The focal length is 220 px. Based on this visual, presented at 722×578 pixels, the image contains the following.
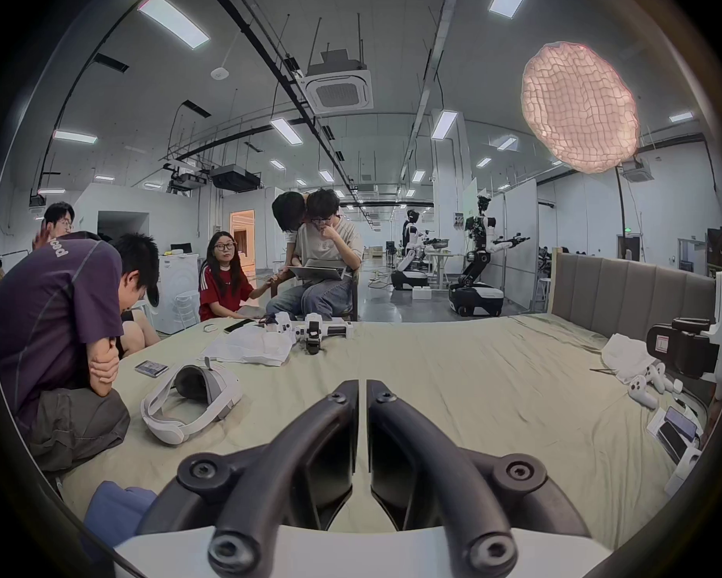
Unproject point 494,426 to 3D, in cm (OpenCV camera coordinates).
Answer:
(27.6, 28.6, 34.4)

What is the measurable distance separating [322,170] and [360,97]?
4509 millimetres

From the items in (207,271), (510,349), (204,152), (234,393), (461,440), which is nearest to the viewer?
(461,440)

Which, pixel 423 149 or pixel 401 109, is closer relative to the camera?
pixel 401 109

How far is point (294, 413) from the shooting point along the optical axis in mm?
421

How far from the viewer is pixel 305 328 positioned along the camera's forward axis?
2.631ft

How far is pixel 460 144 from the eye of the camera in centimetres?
503.7

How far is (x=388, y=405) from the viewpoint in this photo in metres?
0.079

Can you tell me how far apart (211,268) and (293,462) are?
1599 mm

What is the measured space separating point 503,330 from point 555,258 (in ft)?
1.958

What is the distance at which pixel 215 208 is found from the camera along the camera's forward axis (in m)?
6.186

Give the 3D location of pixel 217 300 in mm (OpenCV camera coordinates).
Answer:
(-970, 83, 1284)

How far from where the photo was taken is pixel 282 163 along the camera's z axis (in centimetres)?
659.8

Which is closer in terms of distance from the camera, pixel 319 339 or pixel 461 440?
pixel 461 440

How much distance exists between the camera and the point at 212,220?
20.055ft

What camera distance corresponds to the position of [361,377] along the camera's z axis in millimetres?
578

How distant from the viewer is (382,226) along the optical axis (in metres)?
7.319

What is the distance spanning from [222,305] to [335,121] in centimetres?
653.3

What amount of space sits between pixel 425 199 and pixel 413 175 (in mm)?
949

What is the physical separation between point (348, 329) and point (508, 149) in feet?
26.575

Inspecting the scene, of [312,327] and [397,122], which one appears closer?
[312,327]

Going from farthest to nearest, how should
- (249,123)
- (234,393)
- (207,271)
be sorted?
(249,123) > (207,271) > (234,393)

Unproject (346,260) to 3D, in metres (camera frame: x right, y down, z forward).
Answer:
(-0.100, -0.201, 1.536)
